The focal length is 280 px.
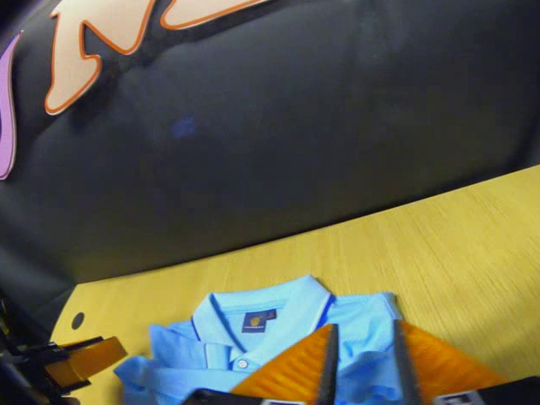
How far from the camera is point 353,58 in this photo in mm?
242

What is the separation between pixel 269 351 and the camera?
0.218 m

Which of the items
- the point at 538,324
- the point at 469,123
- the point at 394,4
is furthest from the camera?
the point at 469,123

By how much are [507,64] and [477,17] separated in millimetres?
88

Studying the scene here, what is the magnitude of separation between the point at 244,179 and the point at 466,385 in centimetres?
30.5

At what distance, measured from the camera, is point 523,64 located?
207mm

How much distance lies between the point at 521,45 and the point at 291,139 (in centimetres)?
35.8

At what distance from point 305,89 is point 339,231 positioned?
7.85 inches

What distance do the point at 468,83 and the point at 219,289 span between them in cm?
43.1

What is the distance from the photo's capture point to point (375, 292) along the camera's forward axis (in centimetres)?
23.6

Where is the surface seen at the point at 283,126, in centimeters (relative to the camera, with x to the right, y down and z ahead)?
(1.1, -9.3, 28.8)

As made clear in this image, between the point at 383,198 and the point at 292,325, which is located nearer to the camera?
the point at 292,325

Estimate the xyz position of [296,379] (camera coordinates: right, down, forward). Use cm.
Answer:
(0.4, 7.7, 8.6)

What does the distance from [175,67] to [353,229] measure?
12.18 inches

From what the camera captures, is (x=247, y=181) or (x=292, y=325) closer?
(x=292, y=325)

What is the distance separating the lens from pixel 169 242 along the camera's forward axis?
391mm

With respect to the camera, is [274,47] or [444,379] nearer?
[444,379]

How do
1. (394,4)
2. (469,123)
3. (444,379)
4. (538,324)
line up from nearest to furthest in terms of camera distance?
1. (444,379)
2. (538,324)
3. (394,4)
4. (469,123)

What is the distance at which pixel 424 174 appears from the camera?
12.20 inches

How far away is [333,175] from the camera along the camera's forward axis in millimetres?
317

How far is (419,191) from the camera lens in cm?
32.4

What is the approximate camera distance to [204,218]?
0.361 metres

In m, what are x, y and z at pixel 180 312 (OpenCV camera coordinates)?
(-0.129, 0.158, 0.324)
